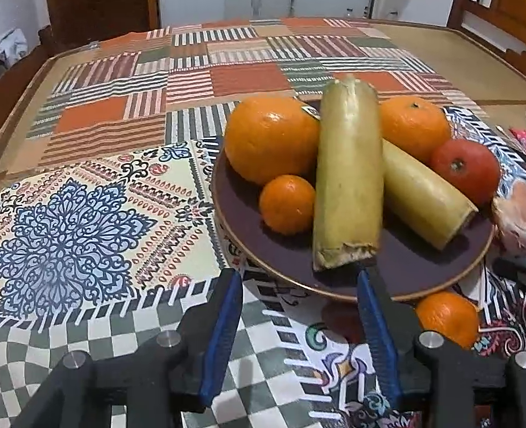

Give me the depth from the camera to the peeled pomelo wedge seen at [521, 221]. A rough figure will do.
17 centimeters.
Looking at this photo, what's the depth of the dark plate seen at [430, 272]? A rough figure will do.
16 centimeters.
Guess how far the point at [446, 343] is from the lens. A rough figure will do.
7 centimeters.
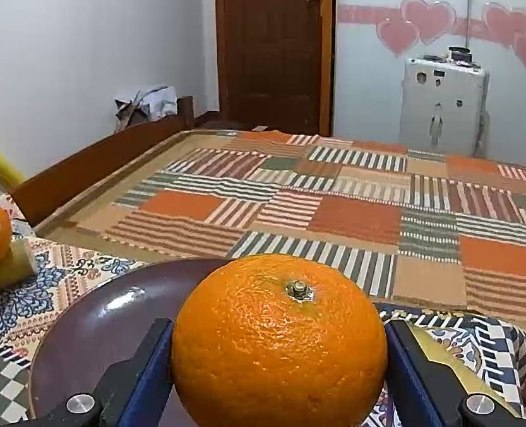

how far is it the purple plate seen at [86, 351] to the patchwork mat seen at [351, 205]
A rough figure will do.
71 centimeters.
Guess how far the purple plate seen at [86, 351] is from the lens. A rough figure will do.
23 centimeters.
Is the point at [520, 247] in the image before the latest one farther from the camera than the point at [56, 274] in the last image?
Nope.
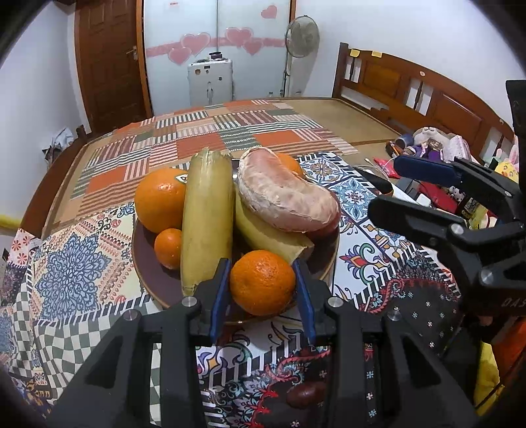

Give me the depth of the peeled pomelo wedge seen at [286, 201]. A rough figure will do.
13 centimeters.
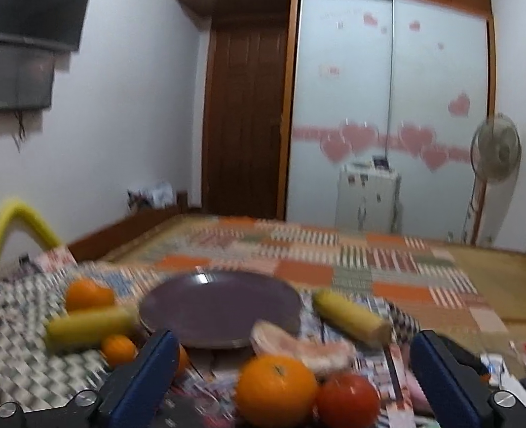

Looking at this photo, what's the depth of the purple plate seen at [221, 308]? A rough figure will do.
37 centimeters.
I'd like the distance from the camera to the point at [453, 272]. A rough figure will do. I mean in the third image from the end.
62 centimeters.
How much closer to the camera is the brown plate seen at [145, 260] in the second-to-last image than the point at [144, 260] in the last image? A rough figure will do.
87 centimeters.
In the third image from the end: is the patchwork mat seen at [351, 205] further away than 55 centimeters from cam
Yep.
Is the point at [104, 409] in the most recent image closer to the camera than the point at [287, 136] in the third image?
Yep.
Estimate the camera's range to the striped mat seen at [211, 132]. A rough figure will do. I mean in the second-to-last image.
81 centimeters.
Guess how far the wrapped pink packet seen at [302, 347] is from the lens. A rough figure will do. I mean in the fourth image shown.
27 centimeters.
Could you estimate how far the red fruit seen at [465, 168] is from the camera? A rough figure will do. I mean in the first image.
17 centimeters.
